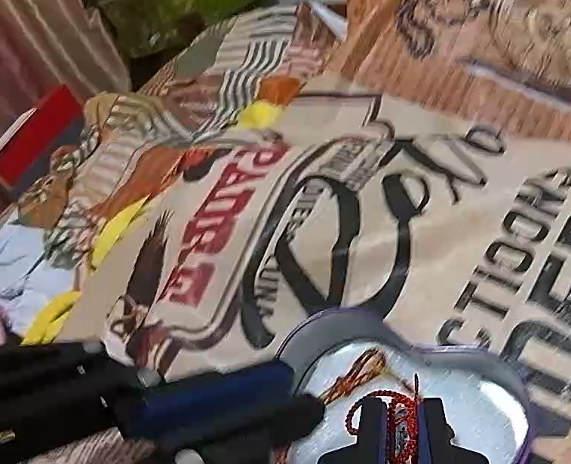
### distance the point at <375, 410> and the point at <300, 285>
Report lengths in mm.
125 millimetres

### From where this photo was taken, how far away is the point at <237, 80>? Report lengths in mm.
874 millimetres

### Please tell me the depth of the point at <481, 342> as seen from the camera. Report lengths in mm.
180 millimetres

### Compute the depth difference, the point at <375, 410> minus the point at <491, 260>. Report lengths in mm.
-93 millimetres

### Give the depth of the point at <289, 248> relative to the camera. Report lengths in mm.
239 millimetres

